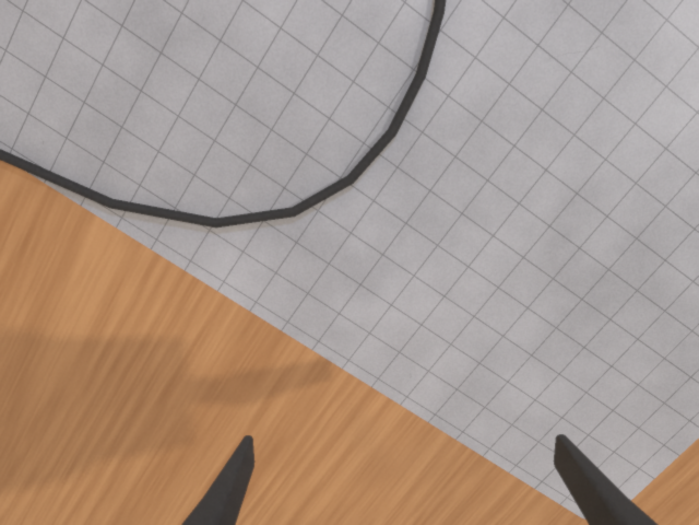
The end effector points straight at pixel (637, 304) after shifting ten centimetres right and two centimetres up.
Aiming the tool tip at pixel (20, 103) without moving forward requires thirteen centimetres left and nine centimetres up.
Only counting the approach direction, pixel (20, 103) is forward of the fingertip plane by seven centimetres.
Relative to my fingers, pixel (115, 92) is on my left.
The tool-frame vertical offset from the gripper line to pixel (115, 92) comes out to nine centimetres up.
